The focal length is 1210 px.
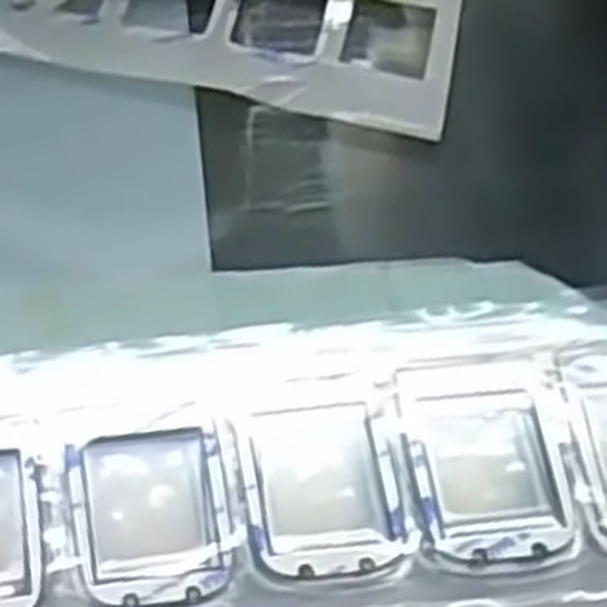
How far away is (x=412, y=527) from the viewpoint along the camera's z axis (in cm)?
28.1

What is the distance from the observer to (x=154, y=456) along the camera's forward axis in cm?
28.3

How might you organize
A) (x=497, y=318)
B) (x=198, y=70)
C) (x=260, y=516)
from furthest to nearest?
(x=198, y=70), (x=497, y=318), (x=260, y=516)

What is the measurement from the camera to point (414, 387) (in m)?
0.299

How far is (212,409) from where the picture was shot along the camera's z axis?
29.1 cm

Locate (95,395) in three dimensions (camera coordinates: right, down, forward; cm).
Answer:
(-5.0, 2.2, 29.0)

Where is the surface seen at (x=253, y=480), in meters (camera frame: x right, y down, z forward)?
(-0.012, 0.042, 0.283)

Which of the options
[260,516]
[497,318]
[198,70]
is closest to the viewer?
[260,516]

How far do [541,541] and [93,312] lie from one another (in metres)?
0.160

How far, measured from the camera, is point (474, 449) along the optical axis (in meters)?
0.294

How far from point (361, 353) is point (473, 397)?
0.029 metres

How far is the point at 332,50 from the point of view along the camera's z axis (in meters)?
0.436

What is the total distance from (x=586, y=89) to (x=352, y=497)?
0.942 ft

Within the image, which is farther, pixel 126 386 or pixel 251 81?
pixel 251 81

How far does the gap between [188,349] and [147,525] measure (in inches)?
1.89

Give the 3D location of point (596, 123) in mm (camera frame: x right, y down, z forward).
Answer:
(116, -70, 511)

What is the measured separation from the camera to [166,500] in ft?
0.912

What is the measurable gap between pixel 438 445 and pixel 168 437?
6.5 cm

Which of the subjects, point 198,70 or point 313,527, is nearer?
point 313,527

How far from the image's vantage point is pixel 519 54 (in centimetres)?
55.3

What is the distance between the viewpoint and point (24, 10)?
1.411ft

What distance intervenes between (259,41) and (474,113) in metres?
0.166

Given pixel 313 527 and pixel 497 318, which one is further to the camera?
pixel 497 318
